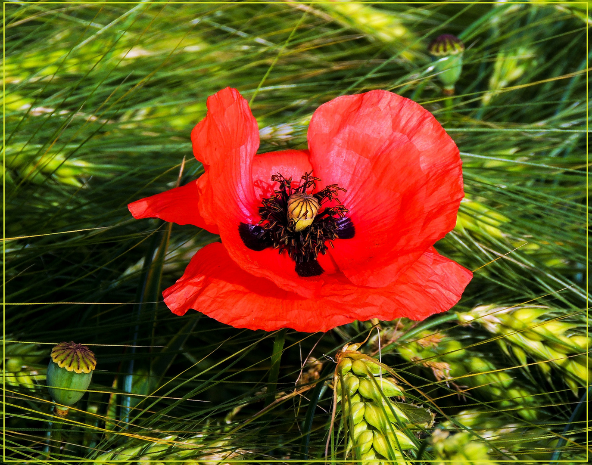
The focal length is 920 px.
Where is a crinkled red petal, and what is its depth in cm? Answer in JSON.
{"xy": [314, 313], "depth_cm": 18.9}
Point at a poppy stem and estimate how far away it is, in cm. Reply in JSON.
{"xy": [275, 365], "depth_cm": 21.0}
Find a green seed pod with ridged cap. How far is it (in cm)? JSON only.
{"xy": [69, 374], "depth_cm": 20.0}
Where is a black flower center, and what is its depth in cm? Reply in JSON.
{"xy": [288, 227], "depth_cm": 22.2}
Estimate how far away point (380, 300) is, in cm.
19.0
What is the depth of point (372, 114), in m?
0.222
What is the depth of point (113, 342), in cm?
24.9
